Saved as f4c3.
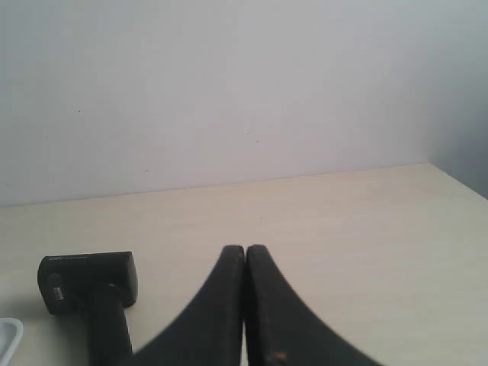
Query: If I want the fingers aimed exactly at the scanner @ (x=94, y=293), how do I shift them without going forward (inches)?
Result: 5.4 inches to the left; 6.1 inches down
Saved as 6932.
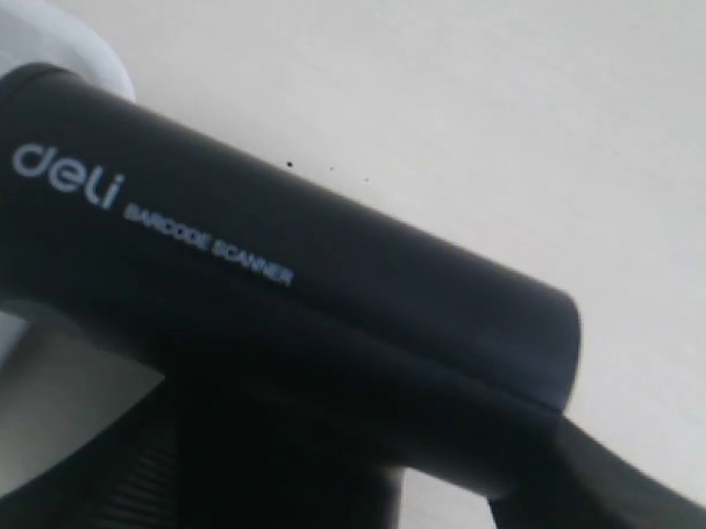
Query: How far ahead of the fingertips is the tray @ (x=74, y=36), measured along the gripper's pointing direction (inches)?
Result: About 2.0 inches
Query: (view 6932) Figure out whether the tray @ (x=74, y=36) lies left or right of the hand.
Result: Left
